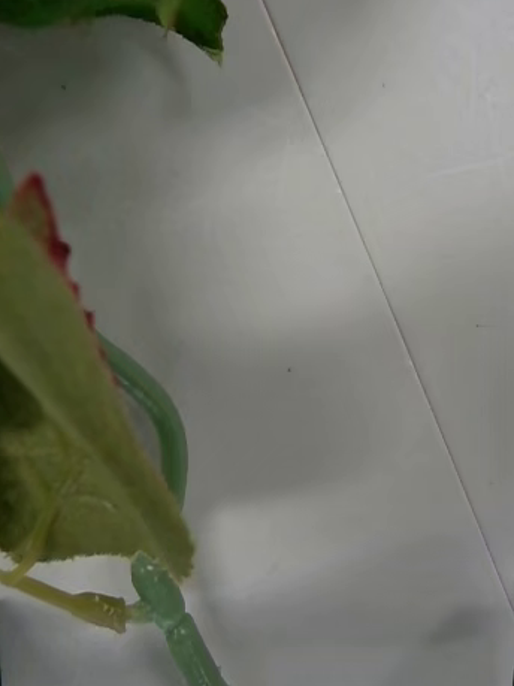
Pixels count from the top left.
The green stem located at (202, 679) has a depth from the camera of 107 mm.
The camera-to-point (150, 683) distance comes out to 107 mm.
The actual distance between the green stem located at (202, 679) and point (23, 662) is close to 32 mm.
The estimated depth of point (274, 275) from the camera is 93 mm.
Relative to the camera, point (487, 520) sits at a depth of 107 mm.
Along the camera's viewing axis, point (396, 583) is 108 mm out.
